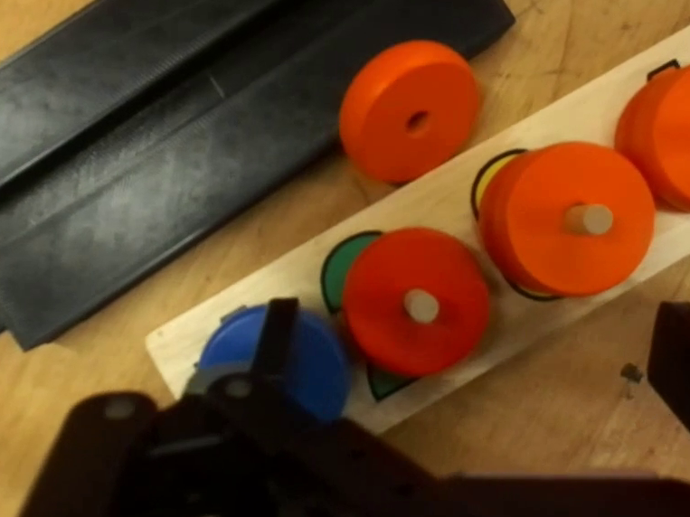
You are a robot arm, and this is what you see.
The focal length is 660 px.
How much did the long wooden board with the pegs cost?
I can't tell its price from the photo.
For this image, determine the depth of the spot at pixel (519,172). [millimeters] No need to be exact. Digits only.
151
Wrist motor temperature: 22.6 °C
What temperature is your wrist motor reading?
22.6 °C.
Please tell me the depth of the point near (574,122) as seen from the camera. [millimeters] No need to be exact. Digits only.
171
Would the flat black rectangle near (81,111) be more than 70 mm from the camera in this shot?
yes
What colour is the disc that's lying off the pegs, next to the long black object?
Orange.
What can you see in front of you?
I see a wooden peg board holding colourful round discs, with a loose disc and a long black object beside it on a wooden surface.
